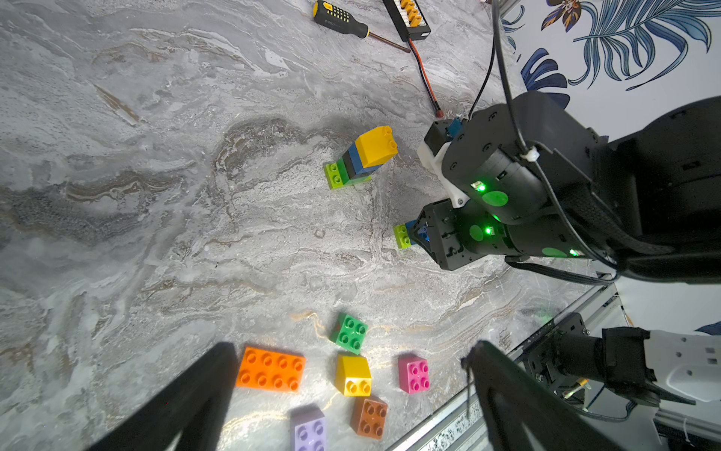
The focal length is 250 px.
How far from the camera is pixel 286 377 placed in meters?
0.258

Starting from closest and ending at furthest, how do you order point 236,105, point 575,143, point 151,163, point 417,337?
point 575,143, point 151,163, point 236,105, point 417,337

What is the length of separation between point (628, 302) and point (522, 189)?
75.4 centimetres

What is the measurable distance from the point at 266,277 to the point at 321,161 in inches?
6.07

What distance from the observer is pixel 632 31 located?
52.5 centimetres

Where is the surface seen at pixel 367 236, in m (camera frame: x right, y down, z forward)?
(0.016, 0.030, 0.346)

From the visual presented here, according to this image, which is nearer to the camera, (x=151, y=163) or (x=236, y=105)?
(x=151, y=163)

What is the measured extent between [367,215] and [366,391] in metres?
0.195

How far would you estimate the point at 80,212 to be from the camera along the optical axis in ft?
0.740

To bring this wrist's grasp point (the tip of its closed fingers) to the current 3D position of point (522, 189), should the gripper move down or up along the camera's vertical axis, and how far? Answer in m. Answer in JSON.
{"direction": "up", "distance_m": 0.065}

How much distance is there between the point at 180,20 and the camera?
0.302 metres

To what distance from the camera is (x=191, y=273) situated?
0.251 meters

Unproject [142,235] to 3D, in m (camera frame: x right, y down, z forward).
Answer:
(-0.203, 0.020, 0.241)

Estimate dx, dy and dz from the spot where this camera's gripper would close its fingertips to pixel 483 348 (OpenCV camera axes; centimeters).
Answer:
(4.9, -0.2, 0.1)

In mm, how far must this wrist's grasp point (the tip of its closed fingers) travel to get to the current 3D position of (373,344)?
244

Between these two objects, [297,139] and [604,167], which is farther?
[297,139]

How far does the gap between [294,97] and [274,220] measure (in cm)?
16.4

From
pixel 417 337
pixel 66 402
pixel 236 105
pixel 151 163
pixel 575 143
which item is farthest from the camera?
pixel 417 337

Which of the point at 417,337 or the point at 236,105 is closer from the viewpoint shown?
the point at 236,105

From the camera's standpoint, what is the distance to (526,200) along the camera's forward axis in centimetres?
16.9

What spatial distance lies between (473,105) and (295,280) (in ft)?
1.573

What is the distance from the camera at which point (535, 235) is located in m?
0.185

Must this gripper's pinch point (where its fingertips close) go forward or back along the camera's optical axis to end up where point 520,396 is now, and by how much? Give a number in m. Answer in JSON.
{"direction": "back", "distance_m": 0.022}

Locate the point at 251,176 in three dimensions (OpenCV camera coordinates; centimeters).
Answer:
(-12.2, -4.0, 29.7)

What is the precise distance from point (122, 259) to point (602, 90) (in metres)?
0.909

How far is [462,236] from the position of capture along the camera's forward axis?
0.896ft

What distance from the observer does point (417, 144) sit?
0.428 m
